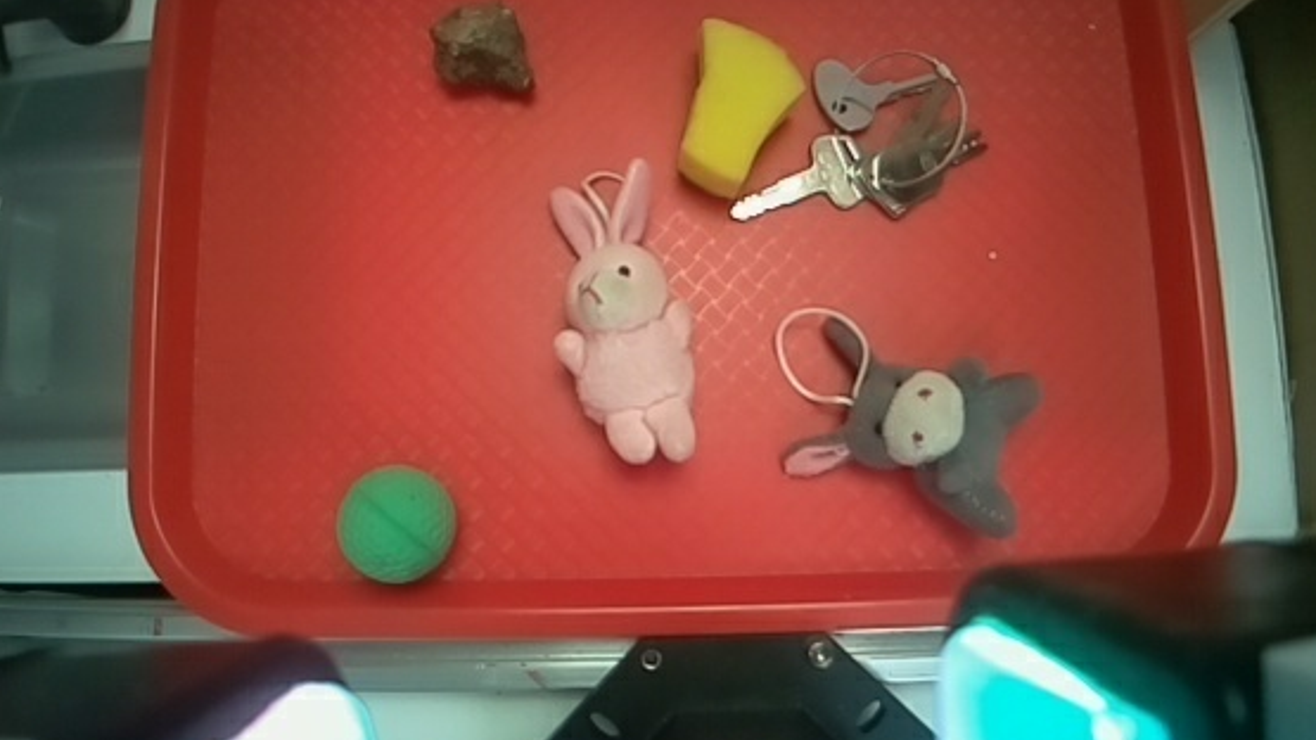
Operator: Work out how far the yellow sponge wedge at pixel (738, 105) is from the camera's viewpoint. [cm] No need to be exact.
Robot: 28 cm
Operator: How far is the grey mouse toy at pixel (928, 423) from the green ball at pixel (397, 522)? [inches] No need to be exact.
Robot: 7 in
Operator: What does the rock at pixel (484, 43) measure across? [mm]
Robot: 33 mm
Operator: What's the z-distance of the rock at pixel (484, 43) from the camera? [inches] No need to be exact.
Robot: 11 in
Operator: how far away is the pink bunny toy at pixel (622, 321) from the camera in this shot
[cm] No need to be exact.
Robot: 26 cm
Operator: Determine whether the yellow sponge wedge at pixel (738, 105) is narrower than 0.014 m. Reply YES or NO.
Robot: NO
